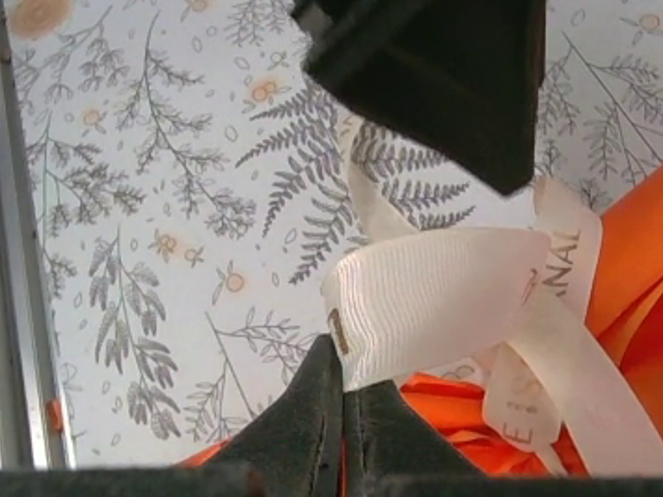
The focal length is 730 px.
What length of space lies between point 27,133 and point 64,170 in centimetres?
3.8

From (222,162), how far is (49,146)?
102mm

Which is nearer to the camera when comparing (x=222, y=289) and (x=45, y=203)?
(x=222, y=289)

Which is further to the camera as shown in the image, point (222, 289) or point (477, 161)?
point (222, 289)

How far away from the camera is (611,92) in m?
0.340

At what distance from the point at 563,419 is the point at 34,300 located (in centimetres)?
25.4

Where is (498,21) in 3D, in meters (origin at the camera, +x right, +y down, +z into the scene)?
(0.044, -0.060, 0.192)

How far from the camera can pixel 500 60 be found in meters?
0.202

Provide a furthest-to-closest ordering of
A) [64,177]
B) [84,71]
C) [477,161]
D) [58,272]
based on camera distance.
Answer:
[84,71] → [64,177] → [58,272] → [477,161]

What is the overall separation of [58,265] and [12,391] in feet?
0.209

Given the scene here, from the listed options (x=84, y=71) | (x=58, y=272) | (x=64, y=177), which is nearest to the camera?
(x=58, y=272)

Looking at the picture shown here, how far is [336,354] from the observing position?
0.130 m

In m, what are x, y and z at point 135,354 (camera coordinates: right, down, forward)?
(-0.088, 0.048, 0.332)

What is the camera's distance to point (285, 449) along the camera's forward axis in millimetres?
87

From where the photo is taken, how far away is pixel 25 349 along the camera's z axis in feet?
1.135

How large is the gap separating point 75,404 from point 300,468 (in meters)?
0.273

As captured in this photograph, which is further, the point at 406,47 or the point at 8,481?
the point at 406,47

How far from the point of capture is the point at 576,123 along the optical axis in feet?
1.105

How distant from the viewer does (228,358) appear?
321mm

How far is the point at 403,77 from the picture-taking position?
20.9cm

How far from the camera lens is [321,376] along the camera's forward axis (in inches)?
4.65

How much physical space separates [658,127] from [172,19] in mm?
267

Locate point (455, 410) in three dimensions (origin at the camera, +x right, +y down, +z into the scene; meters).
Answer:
(0.041, 0.054, 0.242)
